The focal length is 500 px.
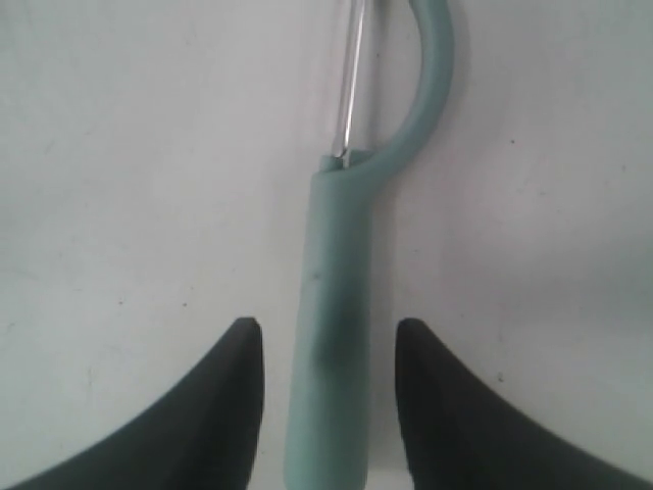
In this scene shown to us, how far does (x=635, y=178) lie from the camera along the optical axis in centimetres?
14.3

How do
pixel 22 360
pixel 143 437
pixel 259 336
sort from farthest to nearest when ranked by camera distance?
pixel 22 360 > pixel 259 336 > pixel 143 437

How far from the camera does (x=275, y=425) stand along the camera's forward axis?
15.8 cm

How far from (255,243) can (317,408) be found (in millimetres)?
50

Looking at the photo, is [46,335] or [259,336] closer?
[259,336]

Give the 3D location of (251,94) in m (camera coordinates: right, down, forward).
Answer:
(-0.021, -0.037, 0.143)

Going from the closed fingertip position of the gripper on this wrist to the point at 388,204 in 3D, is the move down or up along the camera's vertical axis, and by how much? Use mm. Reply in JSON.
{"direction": "up", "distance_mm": 37}

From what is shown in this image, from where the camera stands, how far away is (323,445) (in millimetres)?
140

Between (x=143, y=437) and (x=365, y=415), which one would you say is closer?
(x=143, y=437)

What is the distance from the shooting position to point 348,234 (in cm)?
13.6

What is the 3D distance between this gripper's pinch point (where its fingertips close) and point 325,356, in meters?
0.018

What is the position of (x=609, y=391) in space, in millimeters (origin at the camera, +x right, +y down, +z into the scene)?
(86, 51, 153)

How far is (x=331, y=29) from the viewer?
0.457ft

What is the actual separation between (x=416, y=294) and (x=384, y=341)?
18 mm

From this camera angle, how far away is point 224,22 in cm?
14.0

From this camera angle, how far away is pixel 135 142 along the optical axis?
5.76 inches

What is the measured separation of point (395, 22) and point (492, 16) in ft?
0.086

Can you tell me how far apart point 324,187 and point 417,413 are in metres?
0.064

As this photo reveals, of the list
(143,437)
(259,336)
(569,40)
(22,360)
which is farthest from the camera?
(22,360)

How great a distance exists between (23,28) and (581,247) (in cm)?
17.0

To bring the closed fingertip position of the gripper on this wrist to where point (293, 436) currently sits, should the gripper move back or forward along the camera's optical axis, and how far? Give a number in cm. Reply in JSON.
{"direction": "forward", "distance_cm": 2.4}

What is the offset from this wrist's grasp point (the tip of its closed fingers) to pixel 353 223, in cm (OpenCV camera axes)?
(0.8, -3.2, 1.7)

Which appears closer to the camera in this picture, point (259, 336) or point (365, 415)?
point (259, 336)

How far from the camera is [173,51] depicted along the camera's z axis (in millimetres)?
142

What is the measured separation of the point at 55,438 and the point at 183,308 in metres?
0.061

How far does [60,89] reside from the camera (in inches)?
5.70

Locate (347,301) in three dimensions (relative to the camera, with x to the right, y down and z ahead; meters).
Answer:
(0.006, 0.021, 0.137)
